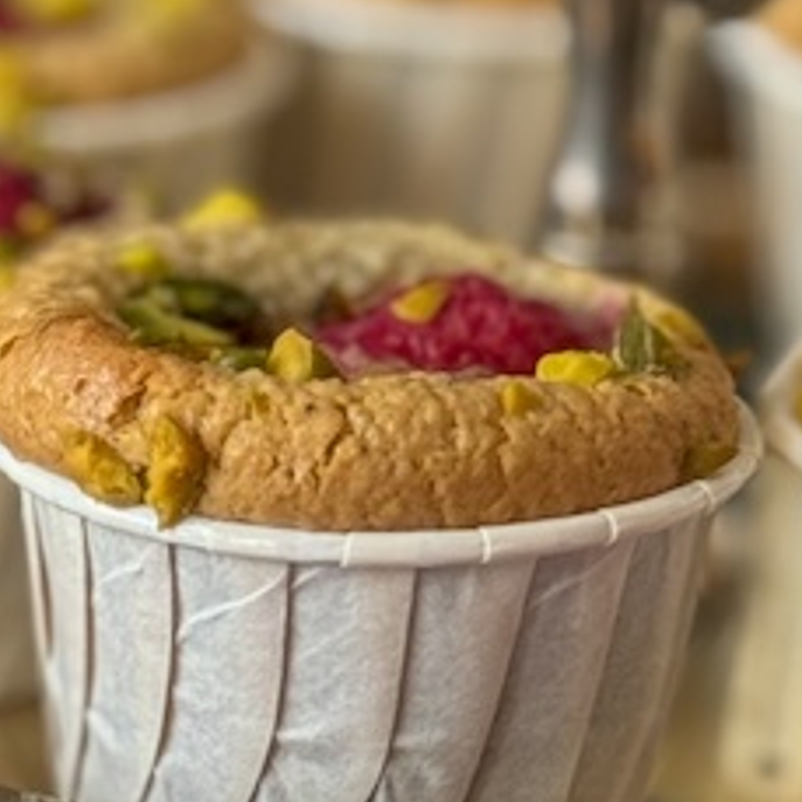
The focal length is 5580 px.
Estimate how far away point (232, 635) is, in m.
0.448
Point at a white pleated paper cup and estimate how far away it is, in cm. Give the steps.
Pixel: (369, 674)
Opposite edges: (40, 653), (670, 681)
Apparent size = sqrt((670 - 40)^2 + (681 - 653)^2) = 631 px
True size ≈ 5.1 cm
Distance = focal length * true size / apparent size = 5580 * 5.1 / 631 = 45.1 cm
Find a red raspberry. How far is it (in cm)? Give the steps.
Pixel: (457, 330)
Opposite edges: (320, 334), (607, 327)
Apparent size = sqrt((607 - 320)^2 + (334 - 327)^2) = 287 px
True size ≈ 2.4 cm
Distance = focal length * true size / apparent size = 5580 * 2.4 / 287 = 46.7 cm
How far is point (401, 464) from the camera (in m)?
0.439
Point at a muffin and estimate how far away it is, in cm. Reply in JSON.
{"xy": [358, 530], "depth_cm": 44.0}
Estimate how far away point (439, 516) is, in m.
0.441
